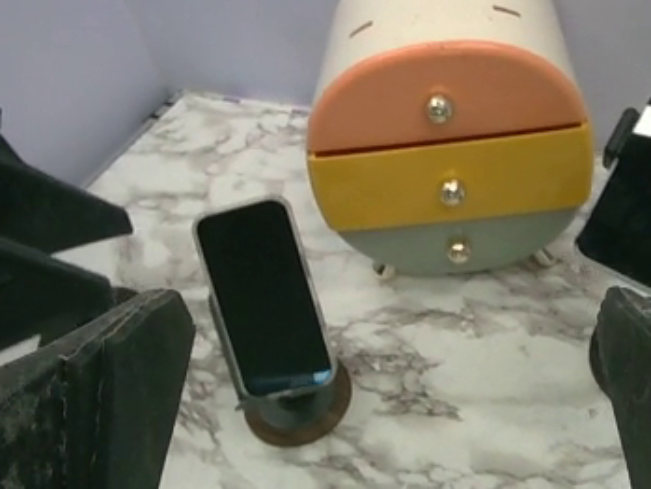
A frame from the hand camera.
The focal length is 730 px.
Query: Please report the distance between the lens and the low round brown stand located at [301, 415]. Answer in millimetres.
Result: About 615 mm
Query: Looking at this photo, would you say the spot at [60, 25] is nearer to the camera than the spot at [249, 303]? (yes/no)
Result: No
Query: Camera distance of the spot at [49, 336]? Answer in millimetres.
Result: About 286 mm
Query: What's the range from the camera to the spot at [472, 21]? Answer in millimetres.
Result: About 526 mm
